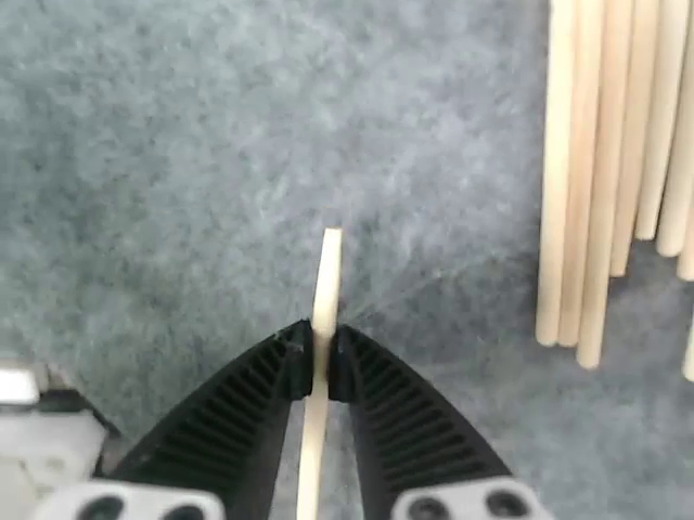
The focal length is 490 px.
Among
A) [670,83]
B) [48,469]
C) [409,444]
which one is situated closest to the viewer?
[409,444]

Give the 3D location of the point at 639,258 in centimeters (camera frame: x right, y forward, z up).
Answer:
(7.9, 13.1, -0.1)

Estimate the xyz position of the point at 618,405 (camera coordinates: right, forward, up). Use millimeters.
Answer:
(83, 147, -45)

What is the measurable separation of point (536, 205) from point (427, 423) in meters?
0.065

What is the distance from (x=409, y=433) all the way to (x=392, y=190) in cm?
6.0

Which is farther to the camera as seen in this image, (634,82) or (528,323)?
(528,323)

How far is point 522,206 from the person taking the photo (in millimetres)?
127

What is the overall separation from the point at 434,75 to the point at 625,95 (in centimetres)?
4.4

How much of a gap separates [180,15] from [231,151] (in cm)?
3.2

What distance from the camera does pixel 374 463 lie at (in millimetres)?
87

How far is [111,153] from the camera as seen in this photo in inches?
4.94

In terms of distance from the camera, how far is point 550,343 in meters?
0.135

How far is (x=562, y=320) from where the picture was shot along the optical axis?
13.4 cm

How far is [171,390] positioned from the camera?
14.8 cm

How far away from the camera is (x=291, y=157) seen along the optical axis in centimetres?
12.4

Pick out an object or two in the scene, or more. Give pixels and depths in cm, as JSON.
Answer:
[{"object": "single chopstick", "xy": [323, 282], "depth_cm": 13.0}]

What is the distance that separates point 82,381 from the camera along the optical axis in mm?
146
